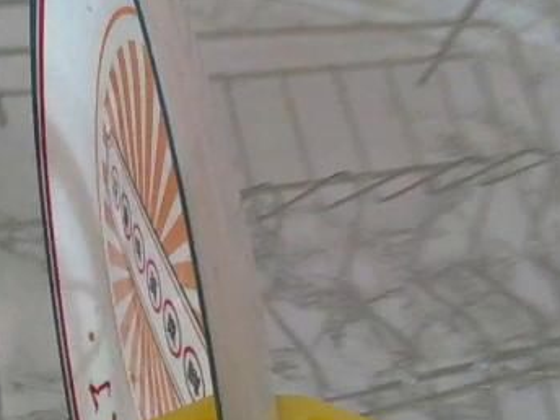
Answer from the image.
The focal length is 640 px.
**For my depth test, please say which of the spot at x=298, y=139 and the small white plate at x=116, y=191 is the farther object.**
spot at x=298, y=139

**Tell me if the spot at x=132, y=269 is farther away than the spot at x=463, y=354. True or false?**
False.

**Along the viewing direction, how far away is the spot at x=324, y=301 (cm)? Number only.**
32.3

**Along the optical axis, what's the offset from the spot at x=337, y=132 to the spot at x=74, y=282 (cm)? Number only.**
-14.3

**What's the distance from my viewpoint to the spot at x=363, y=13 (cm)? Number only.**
37.4

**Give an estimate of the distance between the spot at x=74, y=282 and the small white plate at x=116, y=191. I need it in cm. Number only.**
5.9

